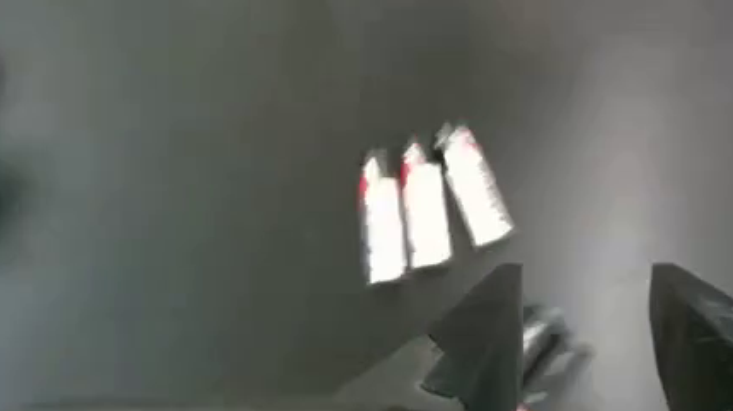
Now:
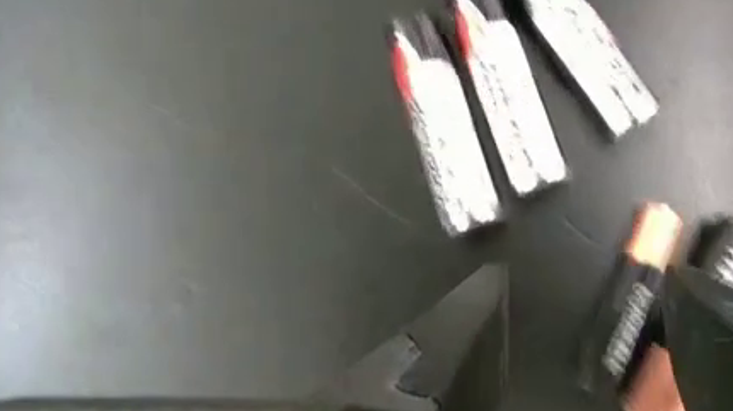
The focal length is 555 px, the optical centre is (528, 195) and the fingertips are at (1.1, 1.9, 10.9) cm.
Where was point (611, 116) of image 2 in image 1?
[480, 232]
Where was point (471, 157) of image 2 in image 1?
[393, 241]
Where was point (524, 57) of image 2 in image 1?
[440, 187]
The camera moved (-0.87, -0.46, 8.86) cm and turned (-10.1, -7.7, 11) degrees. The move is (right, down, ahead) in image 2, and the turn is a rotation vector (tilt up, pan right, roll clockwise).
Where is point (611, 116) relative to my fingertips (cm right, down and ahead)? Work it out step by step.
Match in image 1: (480, 232)
Lens distortion: small
Corrected for the turn = (480, 232) rotated by (10.1, 7.7, -11) degrees = (553, 136)
Parallax in x = 553 - 611 = -58 px
Pixels from centre = 553 - 528 = 25 px
Depth = (focal length * move right - pixels from centre * move ahead) / parallax = (555 * (-0.87) - 25 * 8.86) / (-58) = (-482.85 - 221.5) / (-58) = -704.35 / (-58) = 12.1 cm
Right of the camera = (x - centre x) * depth / focal length = (611 - 528) * 12.1 / 555 = 1.8 cm
Down from the camera = (y - centre y) * depth / focal length = (116 - 195) * 12.1 / 555 = -1.7 cm
Offset = (right, down, depth) - fingertips = (1.8, -1.7, 12.1) - (1.1, 1.9, 10.9) = (0.7, -3.6, 1.2) cm
Is that point where the fingertips would close? no
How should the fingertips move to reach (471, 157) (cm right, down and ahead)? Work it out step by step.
Match in image 1: (393, 241)
Lens distortion: small
Corrected for the turn = (393, 241) rotated by (10.1, 7.7, -11) degrees = (472, 161)
Parallax in y = 161 - 157 = 4 px, too small to triangulate
Estimated depth ~ 12.7 cm
Right of the camera = (x - centre x) * depth / focal length = (471 - 528) * 12.7 / 555 = -1.3 cm
Down from the camera = (y - centre y) * depth / focal length = (157 - 195) * 12.7 / 555 = -0.9 cm
Offset = (right, down, depth) - fingertips = (-1.3, -0.9, 12.7) - (1.1, 1.9, 10.9) = (-2.4, -2.8, 1.8) cm
Is that point where the fingertips would close? no
